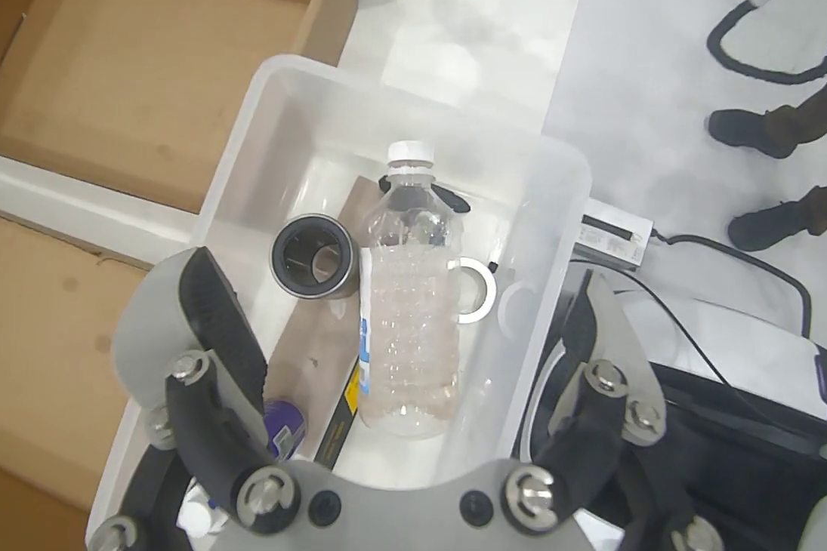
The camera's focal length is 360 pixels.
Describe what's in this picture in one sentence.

A two-fingered gripper is over a translucent plastic bin holding a clear bottle, a dark hollow cylinder and a few other items, with cardboard boxes to the left and someone's feet at the upper right.

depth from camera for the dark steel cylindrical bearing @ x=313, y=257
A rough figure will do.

24 centimeters.

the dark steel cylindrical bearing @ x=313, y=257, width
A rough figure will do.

5 centimeters.

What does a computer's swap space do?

It lets the OS move memory pages out to disk when RAM runs short.

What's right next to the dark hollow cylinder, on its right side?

The clear plastic bottle with the white cap is just to its right.

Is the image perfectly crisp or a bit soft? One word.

Soft

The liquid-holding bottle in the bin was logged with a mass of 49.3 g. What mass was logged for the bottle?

The bottle's logged mass is 49.3 g.

